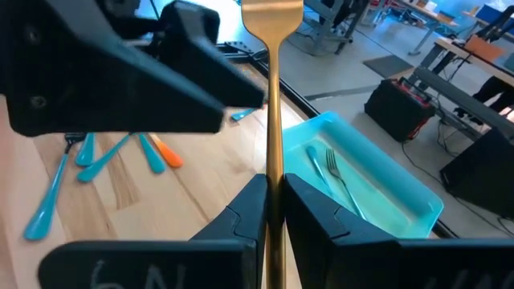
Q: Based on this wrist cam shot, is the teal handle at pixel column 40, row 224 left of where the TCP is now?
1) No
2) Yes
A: 2
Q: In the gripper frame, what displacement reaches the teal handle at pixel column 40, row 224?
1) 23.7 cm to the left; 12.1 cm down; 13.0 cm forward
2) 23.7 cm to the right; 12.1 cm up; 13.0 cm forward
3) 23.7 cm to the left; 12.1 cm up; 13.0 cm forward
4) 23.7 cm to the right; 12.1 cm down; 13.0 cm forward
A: 1
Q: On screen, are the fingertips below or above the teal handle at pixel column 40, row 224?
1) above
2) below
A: 1
